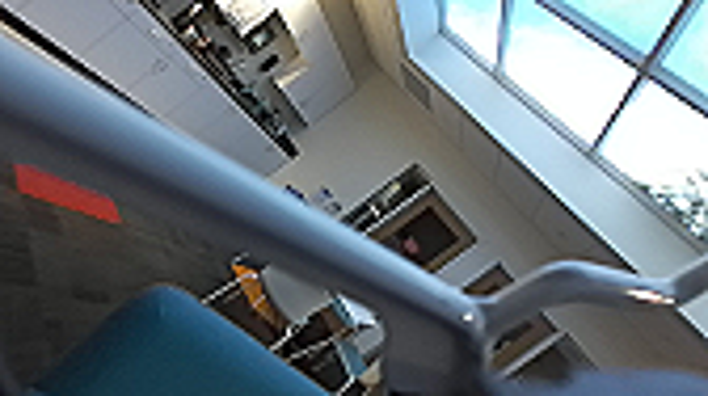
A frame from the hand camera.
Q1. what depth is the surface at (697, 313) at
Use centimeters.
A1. 290.8 centimeters.

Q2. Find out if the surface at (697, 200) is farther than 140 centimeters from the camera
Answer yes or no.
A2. Yes.

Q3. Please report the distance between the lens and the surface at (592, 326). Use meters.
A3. 3.785 meters.

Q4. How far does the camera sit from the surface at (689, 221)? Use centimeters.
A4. 295.4 centimeters.

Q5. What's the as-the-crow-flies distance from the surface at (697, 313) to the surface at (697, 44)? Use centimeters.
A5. 199.6 centimeters.

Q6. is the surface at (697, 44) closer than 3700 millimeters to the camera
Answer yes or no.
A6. Yes.

